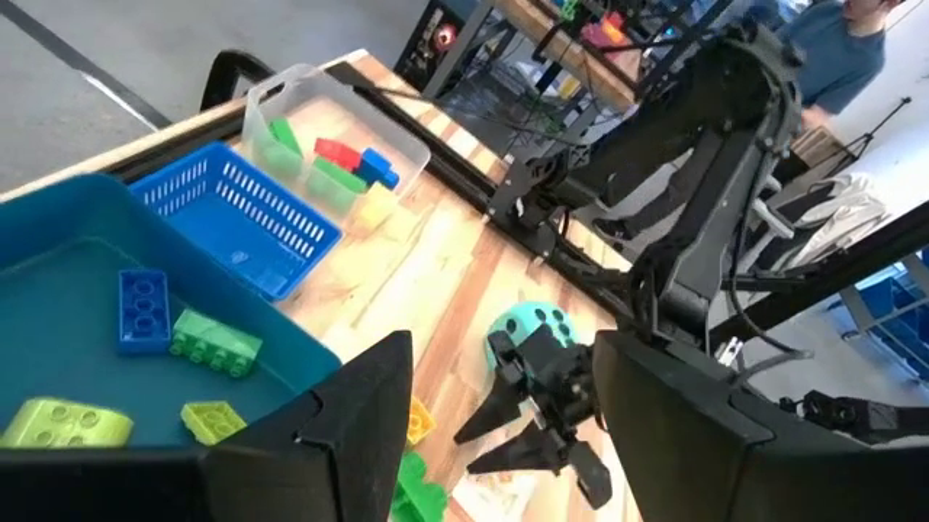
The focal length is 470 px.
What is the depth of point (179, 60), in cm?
176.6
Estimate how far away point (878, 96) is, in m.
3.52
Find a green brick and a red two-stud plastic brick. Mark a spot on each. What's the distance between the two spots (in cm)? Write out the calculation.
Green brick: pixel (208, 341), depth ~ 36.0 cm
Red two-stud plastic brick: pixel (330, 150), depth ~ 54.0 cm
Difference in the image plane ~ 19.6 cm
Depth difference = 54.0 - 36.0 = 18.0 cm
Distance = sqrt(difference in the image plane**2 + depth difference**2) = sqrt(19.6**2 + 18.0**2) = 26.6 cm
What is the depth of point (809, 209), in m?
2.18
